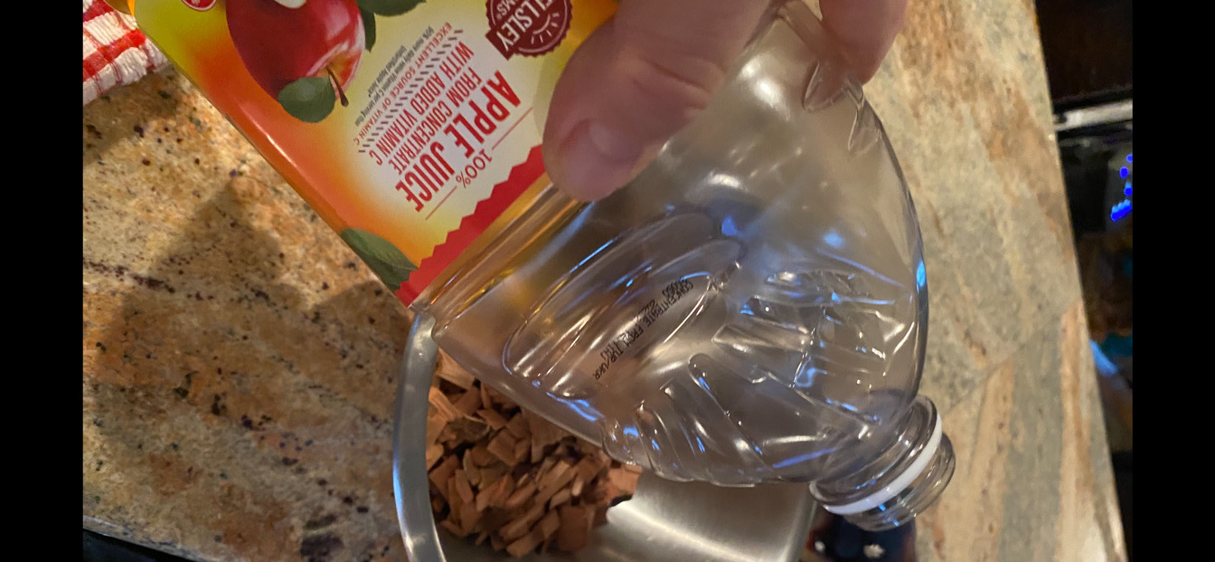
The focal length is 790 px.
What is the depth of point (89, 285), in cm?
23.9
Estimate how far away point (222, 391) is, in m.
0.26
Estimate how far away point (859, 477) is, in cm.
23.8
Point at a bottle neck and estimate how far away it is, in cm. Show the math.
Pixel: (894, 476)
Endpoints: (844, 517), (944, 435)
Apparent span = sqrt((944 - 844)^2 + (517 - 435)^2) = 129 px
Real span ≈ 3.9 cm
Distance from the camera = focal length * real span / apparent span = 790 * 3.9 / 129 = 23.9 cm
